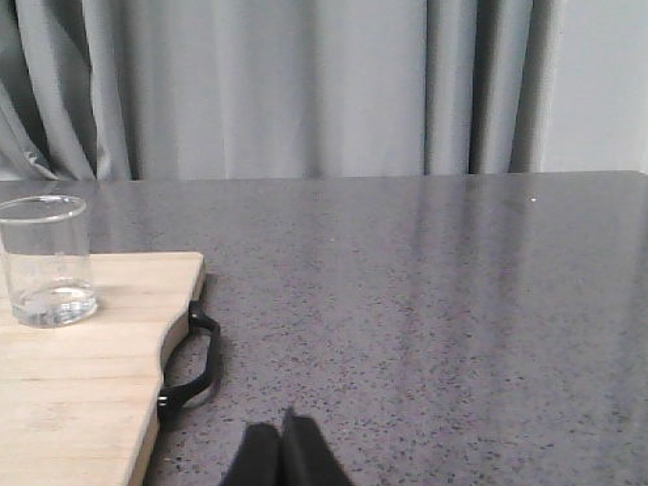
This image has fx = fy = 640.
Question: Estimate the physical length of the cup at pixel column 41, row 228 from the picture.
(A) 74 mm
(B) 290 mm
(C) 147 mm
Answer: (A)

